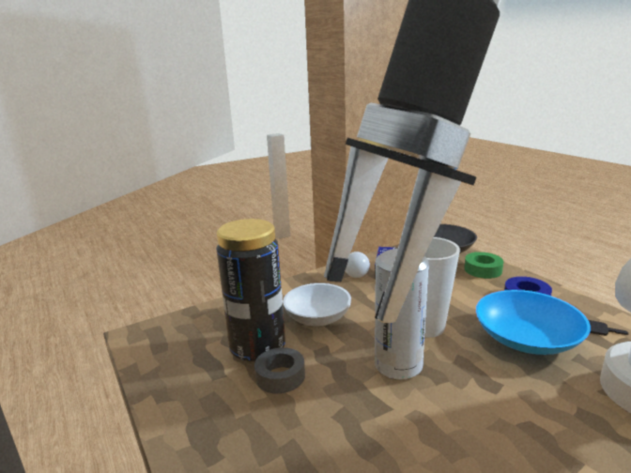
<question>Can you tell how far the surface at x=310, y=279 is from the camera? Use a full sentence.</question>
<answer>The distance from the camera to the surface at x=310, y=279 is 716 mm.</answer>
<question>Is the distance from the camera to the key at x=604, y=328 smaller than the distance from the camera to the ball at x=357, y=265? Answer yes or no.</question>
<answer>Yes.</answer>
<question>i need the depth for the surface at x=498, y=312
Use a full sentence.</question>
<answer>The range from the camera to the surface at x=498, y=312 is 583 mm.</answer>
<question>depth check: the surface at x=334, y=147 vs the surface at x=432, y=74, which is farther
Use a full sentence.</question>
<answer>Seen from the camera, of the surface at x=334, y=147 and the surface at x=432, y=74 the further one is the surface at x=334, y=147.</answer>
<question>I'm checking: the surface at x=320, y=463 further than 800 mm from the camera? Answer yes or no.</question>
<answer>No.</answer>
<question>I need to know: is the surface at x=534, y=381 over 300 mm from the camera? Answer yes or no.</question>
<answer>Yes.</answer>
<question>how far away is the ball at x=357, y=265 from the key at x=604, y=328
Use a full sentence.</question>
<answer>The 3D distance between the key at x=604, y=328 and the ball at x=357, y=265 comes to 333 mm.</answer>
